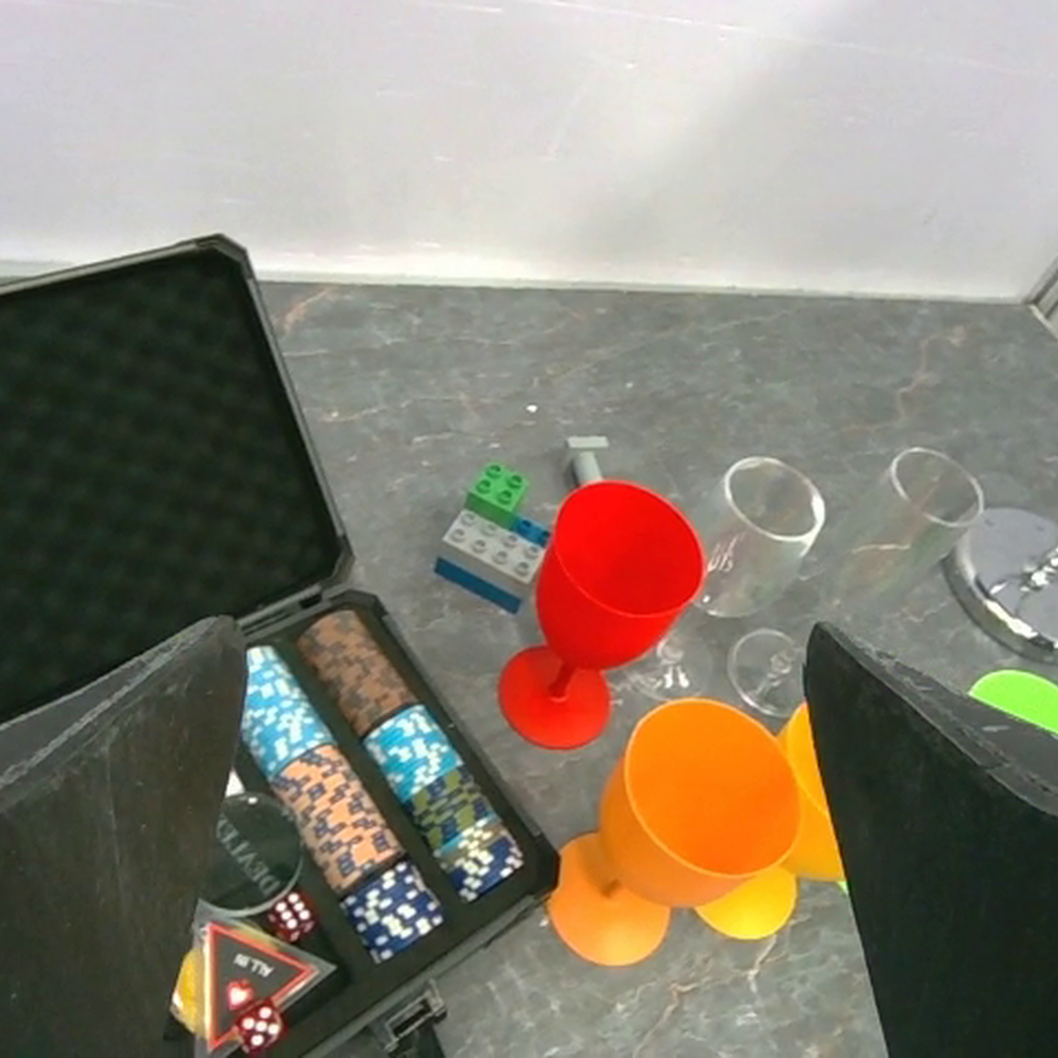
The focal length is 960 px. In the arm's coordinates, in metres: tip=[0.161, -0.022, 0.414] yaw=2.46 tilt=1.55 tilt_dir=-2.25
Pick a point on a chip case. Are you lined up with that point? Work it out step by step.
Chip case: at (519, 882)
Where the gripper would land if lowered straight down: below the picture
Offset right in the picture ≈ 0.074 m
Offset up in the picture ≈ 0.085 m
Picture right, in the arm's axes = (cos(yaw), sin(yaw)) = (cos(2.46), sin(2.46)) = (-0.777, 0.630)
Picture up, in the arm's axes = (-sin(yaw), cos(yaw)) = (-0.630, -0.777)
Move = offset right × picture right + offset up × picture up = 0.074 × (-0.777, 0.630) + 0.085 × (-0.630, -0.777) = (-0.111, -0.019) m
Goal = tip + move = (0.161, -0.022) + (-0.111, -0.019) = (0.050, -0.041) m
Distance to move = √((-0.111)² + (-0.019)²) = 0.113 m
Lined up (within 0.02 m)? 0.113 ≥ 0.02, so no
